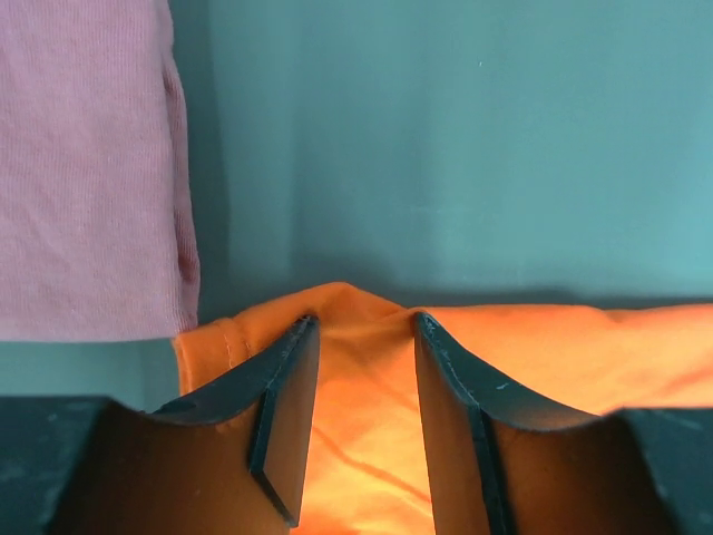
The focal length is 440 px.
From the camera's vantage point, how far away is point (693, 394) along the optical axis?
178 millimetres

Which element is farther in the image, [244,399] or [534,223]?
[534,223]

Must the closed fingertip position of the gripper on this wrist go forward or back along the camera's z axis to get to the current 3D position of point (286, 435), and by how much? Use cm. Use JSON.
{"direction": "back", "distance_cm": 5.6}

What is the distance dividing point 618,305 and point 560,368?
37mm

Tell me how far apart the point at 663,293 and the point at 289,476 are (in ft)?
0.547

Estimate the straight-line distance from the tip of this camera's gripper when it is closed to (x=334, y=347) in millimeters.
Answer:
13

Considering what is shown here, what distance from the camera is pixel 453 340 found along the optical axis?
116mm

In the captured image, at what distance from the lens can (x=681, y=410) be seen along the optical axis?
0.033 metres

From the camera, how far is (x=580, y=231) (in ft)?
0.529

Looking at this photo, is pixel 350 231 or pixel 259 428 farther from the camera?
pixel 350 231

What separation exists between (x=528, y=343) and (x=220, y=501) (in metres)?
0.131

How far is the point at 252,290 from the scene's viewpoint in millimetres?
145

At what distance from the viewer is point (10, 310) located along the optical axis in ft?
0.354

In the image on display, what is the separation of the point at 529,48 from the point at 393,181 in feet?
0.195

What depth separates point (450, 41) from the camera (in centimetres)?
13.1

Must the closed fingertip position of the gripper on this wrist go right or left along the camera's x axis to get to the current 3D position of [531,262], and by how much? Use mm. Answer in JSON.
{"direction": "right", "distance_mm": 62}

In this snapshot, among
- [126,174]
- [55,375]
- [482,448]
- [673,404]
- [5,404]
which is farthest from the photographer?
[673,404]

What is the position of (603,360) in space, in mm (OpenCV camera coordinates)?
(95, 36, 170)

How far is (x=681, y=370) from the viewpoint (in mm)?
175

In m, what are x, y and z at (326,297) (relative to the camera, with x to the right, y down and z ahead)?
(-0.012, 0.009, 0.144)

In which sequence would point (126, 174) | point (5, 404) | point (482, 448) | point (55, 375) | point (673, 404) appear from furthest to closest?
1. point (673, 404)
2. point (55, 375)
3. point (126, 174)
4. point (482, 448)
5. point (5, 404)

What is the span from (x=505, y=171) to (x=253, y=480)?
12.3 centimetres

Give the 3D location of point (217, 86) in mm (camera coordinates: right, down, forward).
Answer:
(-41, -52, 123)

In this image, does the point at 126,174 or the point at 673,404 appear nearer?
the point at 126,174

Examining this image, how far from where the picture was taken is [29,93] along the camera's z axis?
0.095 m

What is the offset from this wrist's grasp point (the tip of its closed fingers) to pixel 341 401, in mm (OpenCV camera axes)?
(-8, 29, 9)
